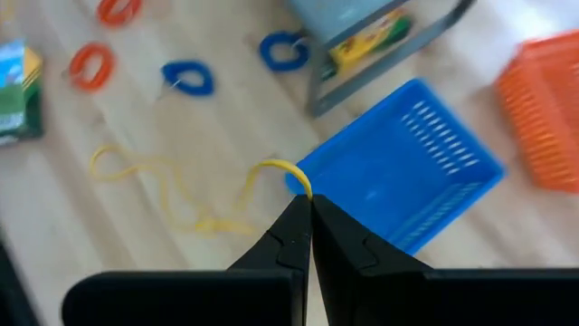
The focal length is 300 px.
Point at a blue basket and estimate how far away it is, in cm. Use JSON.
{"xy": [404, 168], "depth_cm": 30.0}
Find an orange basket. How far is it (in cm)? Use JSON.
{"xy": [537, 82], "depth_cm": 26.5}
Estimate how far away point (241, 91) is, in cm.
32.4
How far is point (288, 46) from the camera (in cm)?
33.5
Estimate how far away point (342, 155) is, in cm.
30.3
